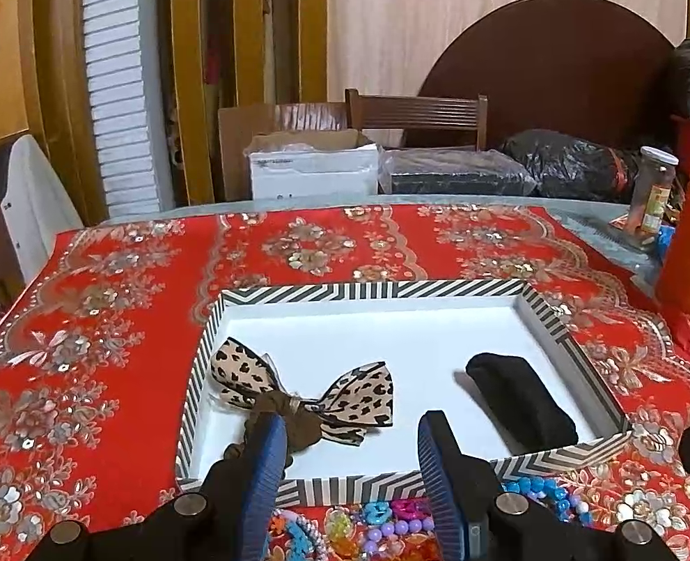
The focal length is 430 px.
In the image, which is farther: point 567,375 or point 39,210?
point 39,210

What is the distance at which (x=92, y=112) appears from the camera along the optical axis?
1.041 metres

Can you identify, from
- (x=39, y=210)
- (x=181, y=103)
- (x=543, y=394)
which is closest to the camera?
(x=543, y=394)

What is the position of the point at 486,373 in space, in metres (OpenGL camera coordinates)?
(0.115, -0.075, -0.329)

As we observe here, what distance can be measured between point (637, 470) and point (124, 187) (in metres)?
1.366

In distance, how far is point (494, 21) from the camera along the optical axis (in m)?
1.095

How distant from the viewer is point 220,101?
1.178 meters

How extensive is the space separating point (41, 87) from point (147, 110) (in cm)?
34.4

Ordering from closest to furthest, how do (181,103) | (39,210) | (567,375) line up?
(567,375) < (39,210) < (181,103)

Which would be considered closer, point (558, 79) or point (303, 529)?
point (303, 529)

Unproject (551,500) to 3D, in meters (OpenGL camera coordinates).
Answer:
(0.143, -0.150, -0.243)

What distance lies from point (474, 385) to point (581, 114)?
1258 millimetres

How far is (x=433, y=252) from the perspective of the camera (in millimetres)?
583

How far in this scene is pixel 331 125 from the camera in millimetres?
1101

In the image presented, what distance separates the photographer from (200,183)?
1206 millimetres

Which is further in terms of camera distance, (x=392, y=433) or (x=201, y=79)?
(x=201, y=79)

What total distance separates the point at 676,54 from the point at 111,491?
1.647 metres

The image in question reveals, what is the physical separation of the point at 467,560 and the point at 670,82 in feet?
5.062

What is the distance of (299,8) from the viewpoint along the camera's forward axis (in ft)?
3.200

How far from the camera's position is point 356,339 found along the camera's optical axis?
1.343 feet

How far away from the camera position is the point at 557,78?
45.23 inches

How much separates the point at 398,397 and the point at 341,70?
44.32 inches

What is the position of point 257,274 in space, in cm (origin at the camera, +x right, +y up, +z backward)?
(-11.0, 0.9, -53.1)
